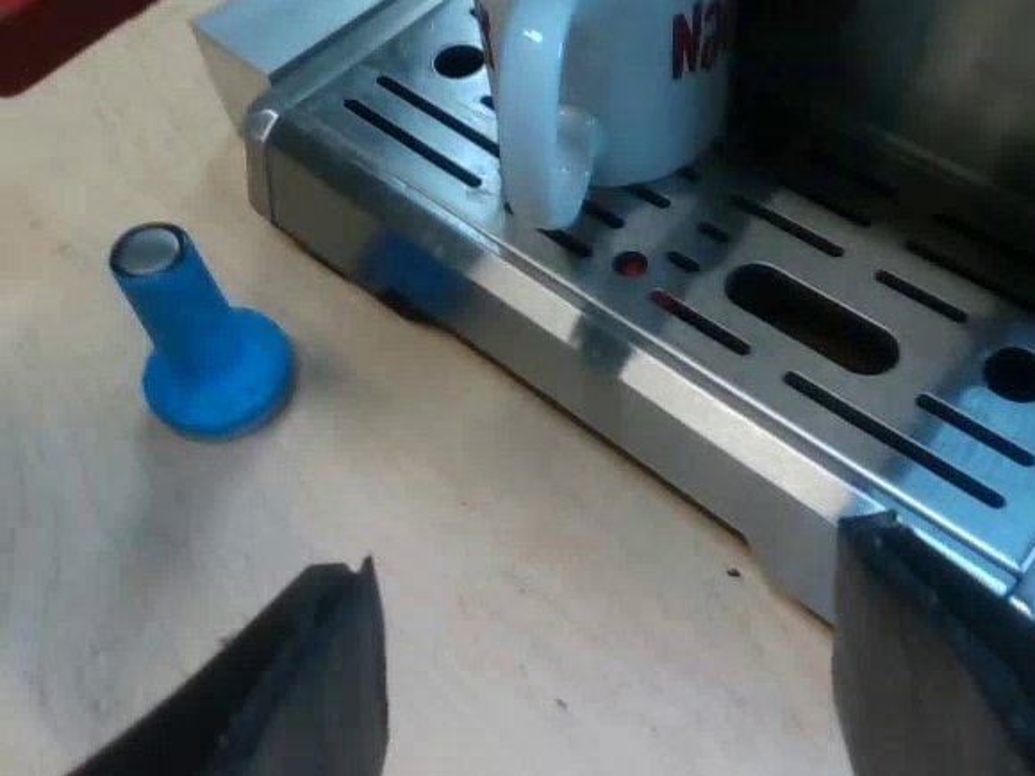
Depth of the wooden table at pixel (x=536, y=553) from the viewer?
0.341 m
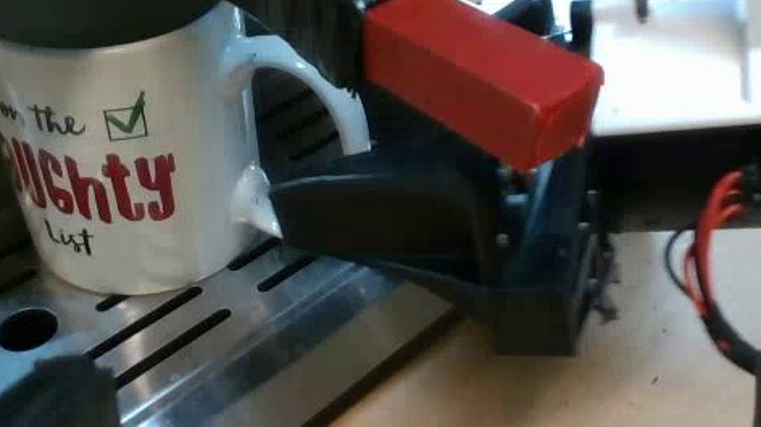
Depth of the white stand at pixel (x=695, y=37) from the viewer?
0.235 m
